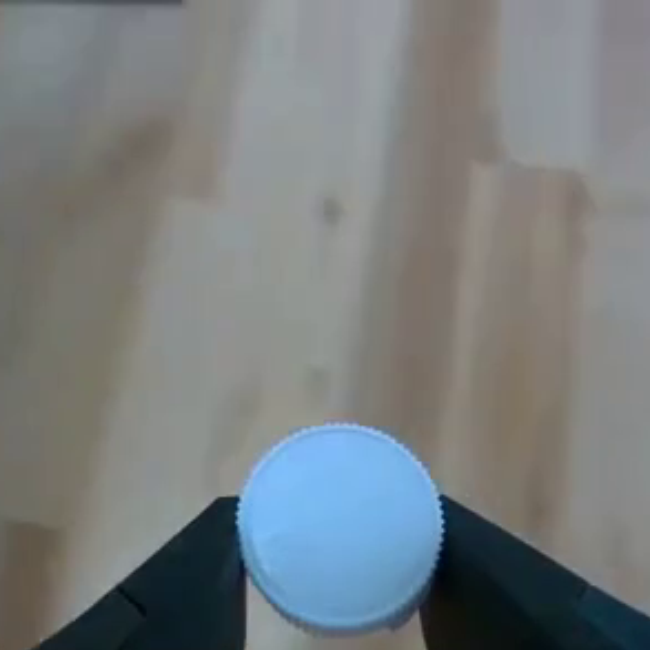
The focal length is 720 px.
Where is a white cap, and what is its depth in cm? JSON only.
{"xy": [338, 502], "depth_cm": 9.8}
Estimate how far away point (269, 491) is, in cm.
9.8
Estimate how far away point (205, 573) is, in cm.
7.8
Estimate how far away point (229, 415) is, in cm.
28.4
